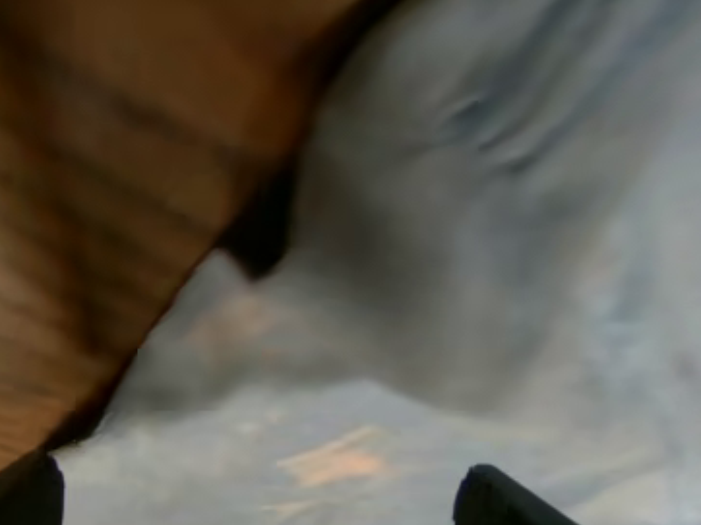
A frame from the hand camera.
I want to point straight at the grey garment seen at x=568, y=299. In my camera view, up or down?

up

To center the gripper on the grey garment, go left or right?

right

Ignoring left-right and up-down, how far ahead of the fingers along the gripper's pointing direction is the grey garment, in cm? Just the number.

2.5

